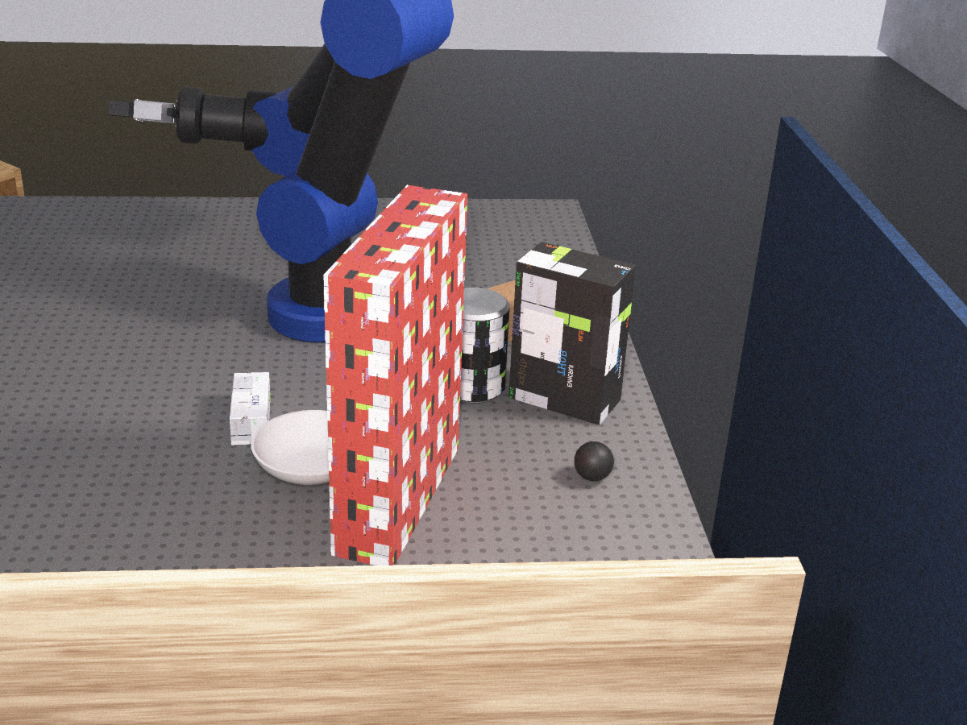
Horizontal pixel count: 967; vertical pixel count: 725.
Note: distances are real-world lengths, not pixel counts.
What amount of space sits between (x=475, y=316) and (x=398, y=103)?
3.902 meters

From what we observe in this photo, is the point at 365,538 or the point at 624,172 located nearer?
the point at 365,538

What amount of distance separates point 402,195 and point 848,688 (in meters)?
0.928

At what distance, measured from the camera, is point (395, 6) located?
1.223 meters

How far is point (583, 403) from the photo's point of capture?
4.354ft

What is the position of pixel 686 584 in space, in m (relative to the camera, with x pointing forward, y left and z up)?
(0.929, -0.153, -0.167)

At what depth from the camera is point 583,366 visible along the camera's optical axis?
1.307 m

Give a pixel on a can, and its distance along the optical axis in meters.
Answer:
(483, 345), 1.318 meters

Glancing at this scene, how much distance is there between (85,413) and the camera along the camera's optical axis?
1310mm

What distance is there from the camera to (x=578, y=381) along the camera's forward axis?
4.322 ft

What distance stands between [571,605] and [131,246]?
0.983 meters

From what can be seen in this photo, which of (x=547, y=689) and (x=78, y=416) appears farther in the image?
(x=78, y=416)

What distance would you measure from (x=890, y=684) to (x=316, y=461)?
750 millimetres

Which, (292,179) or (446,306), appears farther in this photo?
(292,179)

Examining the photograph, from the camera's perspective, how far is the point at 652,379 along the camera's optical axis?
3.192m

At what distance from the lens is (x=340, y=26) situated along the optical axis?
126.0cm

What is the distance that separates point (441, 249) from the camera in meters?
1.083

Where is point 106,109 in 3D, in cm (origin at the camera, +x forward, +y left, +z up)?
(485.2, 147.8, 99.4)
